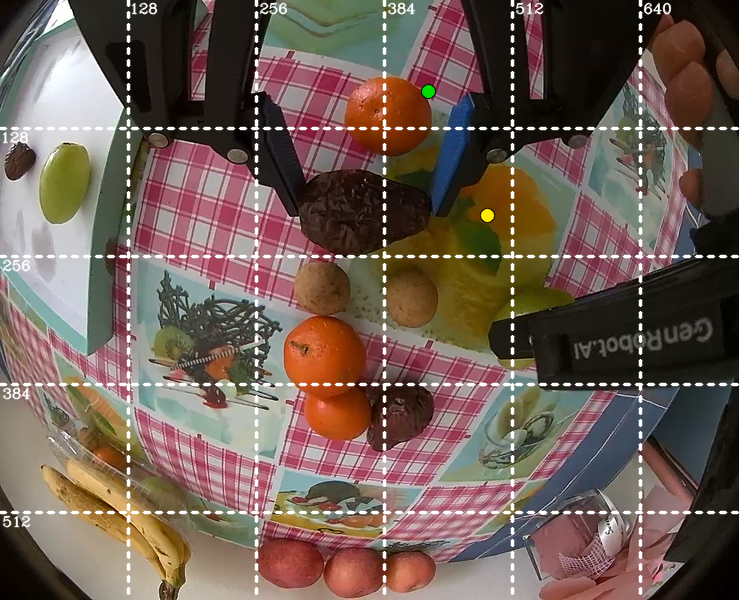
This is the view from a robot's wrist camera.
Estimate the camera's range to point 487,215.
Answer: 5.3 inches
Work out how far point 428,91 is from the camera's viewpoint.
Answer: 4.5 inches
